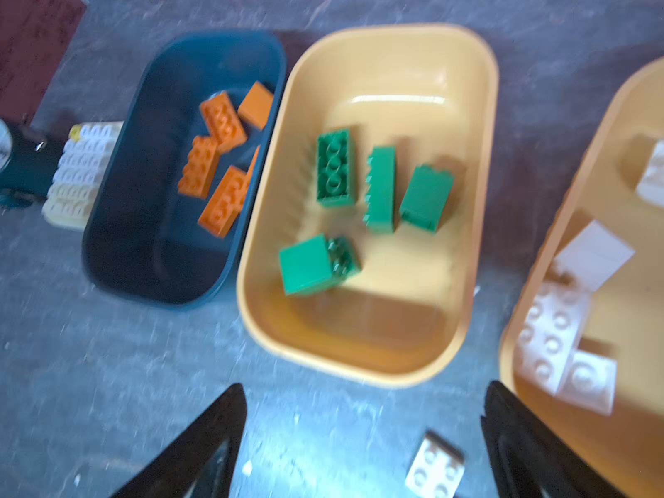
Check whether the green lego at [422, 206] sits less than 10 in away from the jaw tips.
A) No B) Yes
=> B
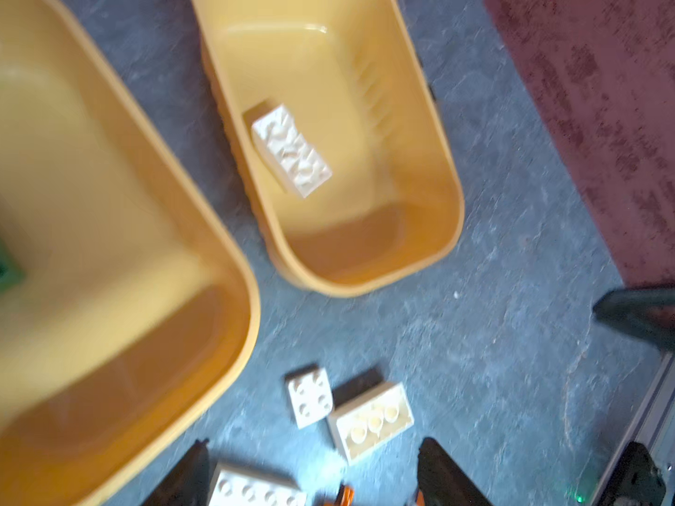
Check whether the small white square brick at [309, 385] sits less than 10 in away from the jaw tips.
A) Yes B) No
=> A
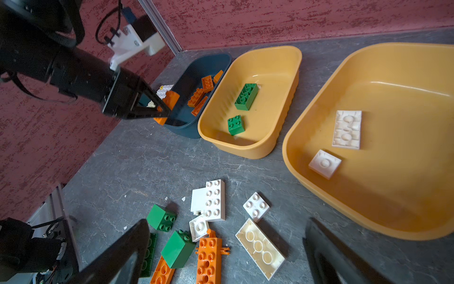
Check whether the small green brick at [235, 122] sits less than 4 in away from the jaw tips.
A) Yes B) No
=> B
